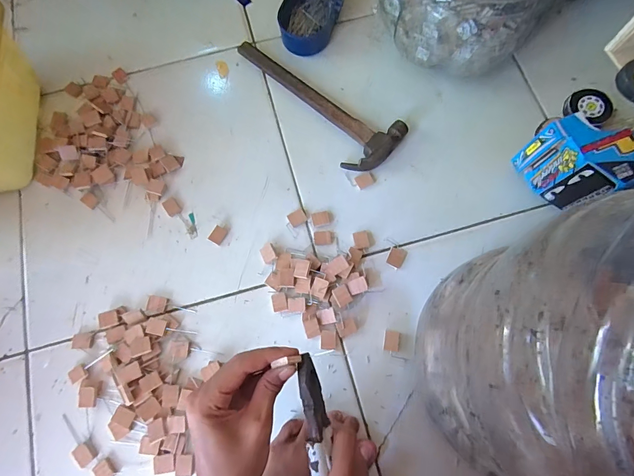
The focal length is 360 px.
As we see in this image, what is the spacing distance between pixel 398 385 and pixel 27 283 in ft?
1.691

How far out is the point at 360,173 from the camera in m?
0.526

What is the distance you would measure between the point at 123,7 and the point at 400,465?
32.75 inches

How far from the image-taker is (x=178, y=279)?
493 millimetres

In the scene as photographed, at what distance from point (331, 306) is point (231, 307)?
133mm

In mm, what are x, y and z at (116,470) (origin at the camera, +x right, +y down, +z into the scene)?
(-240, 277, 428)

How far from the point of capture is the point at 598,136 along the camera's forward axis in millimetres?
412

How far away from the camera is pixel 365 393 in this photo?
449 millimetres

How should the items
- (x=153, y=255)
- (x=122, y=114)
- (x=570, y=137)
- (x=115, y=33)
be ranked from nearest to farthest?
(x=570, y=137)
(x=153, y=255)
(x=122, y=114)
(x=115, y=33)

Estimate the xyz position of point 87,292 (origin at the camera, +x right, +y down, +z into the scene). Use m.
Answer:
(-0.312, 0.074, 0.488)

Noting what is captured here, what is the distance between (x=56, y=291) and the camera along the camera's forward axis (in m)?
0.487

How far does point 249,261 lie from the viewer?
492mm

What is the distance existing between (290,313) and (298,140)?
25.6 centimetres

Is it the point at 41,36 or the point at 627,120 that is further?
the point at 41,36

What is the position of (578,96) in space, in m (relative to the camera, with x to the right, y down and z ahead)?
(0.320, -0.173, 0.438)

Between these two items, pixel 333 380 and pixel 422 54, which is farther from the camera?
pixel 422 54

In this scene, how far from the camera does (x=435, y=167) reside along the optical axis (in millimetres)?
529

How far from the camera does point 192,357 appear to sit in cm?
46.1

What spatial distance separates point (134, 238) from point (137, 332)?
13.2cm

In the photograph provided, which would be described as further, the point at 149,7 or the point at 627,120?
the point at 149,7

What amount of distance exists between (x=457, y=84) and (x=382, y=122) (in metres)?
0.136

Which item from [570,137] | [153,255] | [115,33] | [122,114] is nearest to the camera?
[570,137]

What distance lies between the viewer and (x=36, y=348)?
1.534 ft
